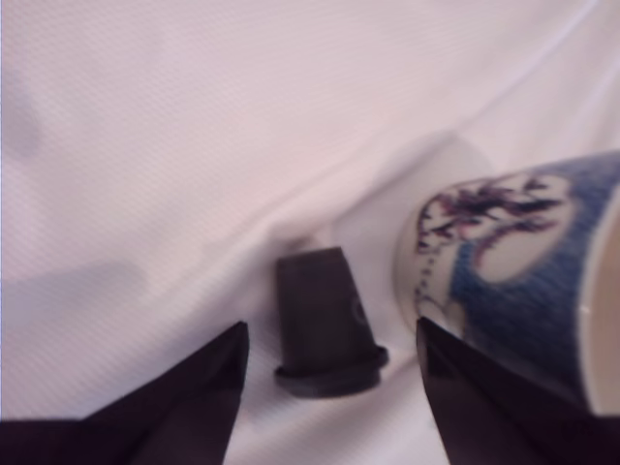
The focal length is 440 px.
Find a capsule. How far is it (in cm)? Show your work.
Position in the image: (325, 325)
Edges: (330, 248), (330, 397)
Size in pixels = 397 - 248 = 149 px
True size: about 4.7 cm
Distance from the camera = focal length * true size / size in pixels = 440 * 4.7 / 149 = 13.9 cm
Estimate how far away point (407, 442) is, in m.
0.183
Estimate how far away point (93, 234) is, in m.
0.135
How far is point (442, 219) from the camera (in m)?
0.155
